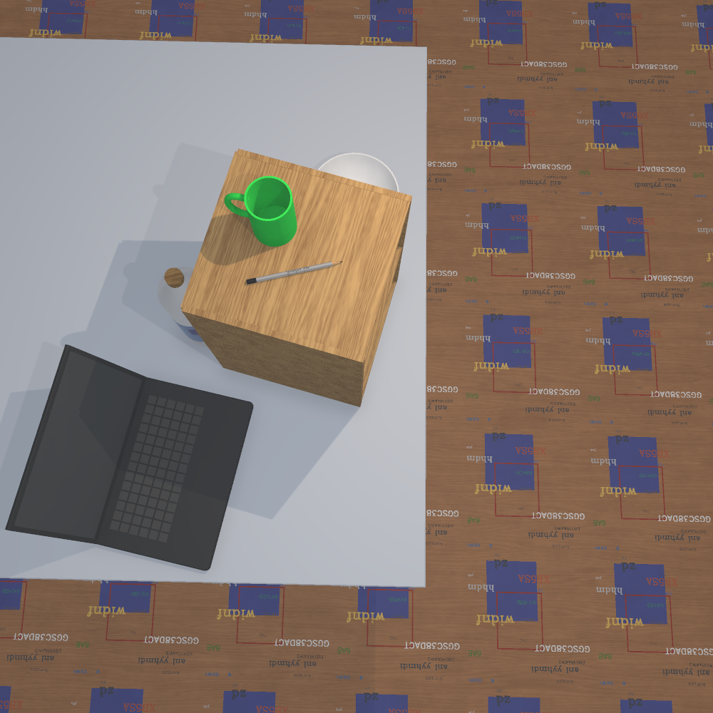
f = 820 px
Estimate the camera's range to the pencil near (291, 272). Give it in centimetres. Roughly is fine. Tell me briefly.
Approximately 123 cm.
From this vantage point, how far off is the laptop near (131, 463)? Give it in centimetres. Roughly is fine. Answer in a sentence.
The depth is 157 cm.
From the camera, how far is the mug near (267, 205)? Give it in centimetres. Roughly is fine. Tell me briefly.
125 cm from the camera.
